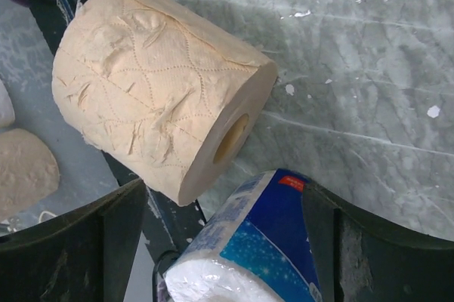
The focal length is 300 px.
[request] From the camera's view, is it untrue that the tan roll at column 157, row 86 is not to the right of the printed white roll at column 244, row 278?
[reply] No
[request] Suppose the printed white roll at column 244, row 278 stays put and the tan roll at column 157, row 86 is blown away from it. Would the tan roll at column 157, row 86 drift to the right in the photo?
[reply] No
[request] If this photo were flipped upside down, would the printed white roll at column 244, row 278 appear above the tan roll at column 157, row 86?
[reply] Yes
